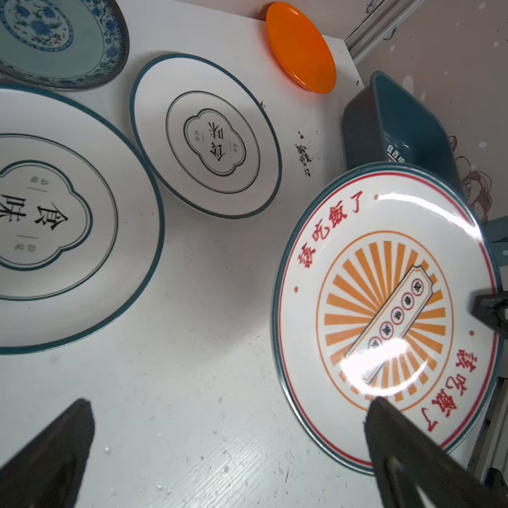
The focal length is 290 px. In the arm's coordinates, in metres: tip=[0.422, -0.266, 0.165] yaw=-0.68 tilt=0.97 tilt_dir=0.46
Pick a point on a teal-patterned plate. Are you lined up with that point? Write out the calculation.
Teal-patterned plate: pixel (30, 35)
Going straight down, the gripper lands at: (121, 390)
Offset right in the picture ≈ -0.112 m
Offset up in the picture ≈ 0.261 m
Picture right, in the arm's axes = (cos(yaw), sin(yaw)) = (cos(-0.68), sin(-0.68)) = (0.778, -0.629)
Picture up, in the arm's axes = (-sin(yaw), cos(yaw)) = (0.629, 0.778)
Move = offset right × picture right + offset up × picture up = -0.112 × (0.778, -0.629) + 0.261 × (0.629, 0.778) = (0.077, 0.274) m
New position = tip + move = (0.422, -0.266) + (0.077, 0.274) = (0.499, 0.008) m
Distance to move = √(0.077² + 0.274²) = 0.285 m
Lined up (within 0.02 m)? 0.285 ≥ 0.02, so no
